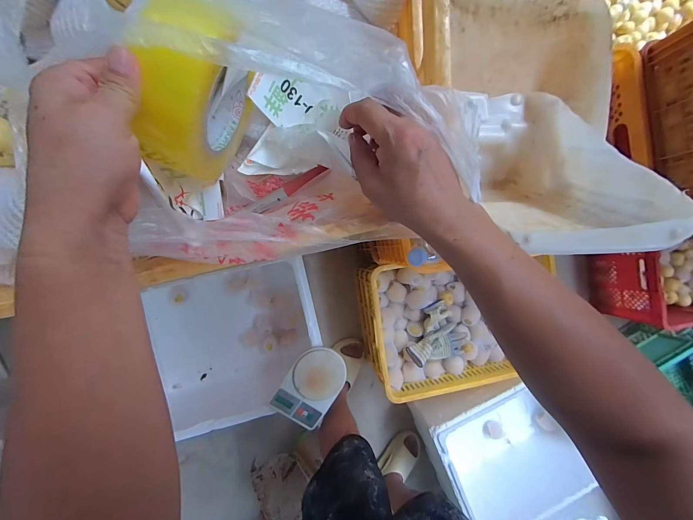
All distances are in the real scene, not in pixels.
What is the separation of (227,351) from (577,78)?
1263mm

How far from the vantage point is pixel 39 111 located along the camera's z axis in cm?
17.5

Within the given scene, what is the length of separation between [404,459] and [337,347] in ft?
1.654

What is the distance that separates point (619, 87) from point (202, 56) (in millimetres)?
942

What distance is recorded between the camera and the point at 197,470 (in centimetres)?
118.9

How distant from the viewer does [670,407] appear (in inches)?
9.42

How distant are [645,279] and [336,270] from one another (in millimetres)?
1170

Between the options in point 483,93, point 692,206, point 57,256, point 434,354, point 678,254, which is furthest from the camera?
point 678,254

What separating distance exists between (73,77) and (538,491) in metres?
1.783

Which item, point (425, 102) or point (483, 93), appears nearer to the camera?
point (425, 102)

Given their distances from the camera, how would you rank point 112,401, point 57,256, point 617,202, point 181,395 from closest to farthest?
point 57,256 → point 112,401 → point 617,202 → point 181,395

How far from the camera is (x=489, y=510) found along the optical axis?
1296mm

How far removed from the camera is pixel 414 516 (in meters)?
0.583

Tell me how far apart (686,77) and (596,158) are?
1.223 ft

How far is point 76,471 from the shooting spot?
18.6cm

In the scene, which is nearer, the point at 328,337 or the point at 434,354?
the point at 434,354

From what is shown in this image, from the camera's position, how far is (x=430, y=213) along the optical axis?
25.5 centimetres

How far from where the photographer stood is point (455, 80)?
66.5 cm

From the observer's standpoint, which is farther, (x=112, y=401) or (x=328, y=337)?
(x=328, y=337)

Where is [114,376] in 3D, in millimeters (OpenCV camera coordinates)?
(-154, 77, 211)

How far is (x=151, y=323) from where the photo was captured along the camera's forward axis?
3.497 feet

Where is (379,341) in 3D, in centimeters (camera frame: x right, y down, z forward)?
(10.0, 24.3, 95.2)

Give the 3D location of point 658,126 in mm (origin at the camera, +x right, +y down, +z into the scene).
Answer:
(704, -301, 717)
